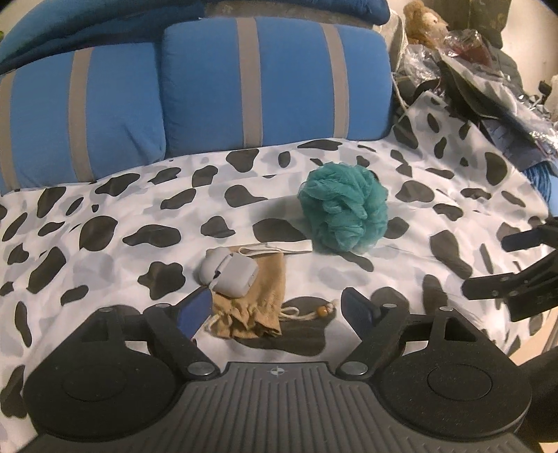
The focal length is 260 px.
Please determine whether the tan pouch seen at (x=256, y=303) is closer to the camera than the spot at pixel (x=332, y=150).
Yes

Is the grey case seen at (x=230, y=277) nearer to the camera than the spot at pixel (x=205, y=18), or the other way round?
The grey case seen at (x=230, y=277)

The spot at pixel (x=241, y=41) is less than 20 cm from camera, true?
No

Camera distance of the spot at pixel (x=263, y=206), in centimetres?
40.3 cm

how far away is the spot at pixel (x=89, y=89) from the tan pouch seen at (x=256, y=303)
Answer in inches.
21.2 in

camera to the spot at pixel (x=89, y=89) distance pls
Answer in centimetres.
37.1 cm

